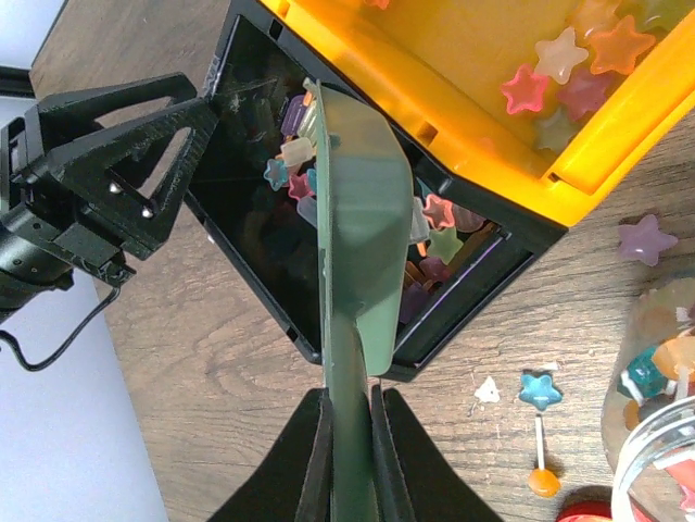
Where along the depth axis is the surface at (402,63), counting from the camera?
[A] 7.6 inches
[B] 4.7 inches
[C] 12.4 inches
[A] 7.6 inches

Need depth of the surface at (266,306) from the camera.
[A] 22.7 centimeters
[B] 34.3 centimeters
[A] 22.7 centimeters

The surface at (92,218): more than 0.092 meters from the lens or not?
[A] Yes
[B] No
[A] Yes

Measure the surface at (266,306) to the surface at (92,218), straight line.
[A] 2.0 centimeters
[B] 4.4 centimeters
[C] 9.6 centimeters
[C] 9.6 centimeters

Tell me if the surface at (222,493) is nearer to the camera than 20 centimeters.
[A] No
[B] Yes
[A] No

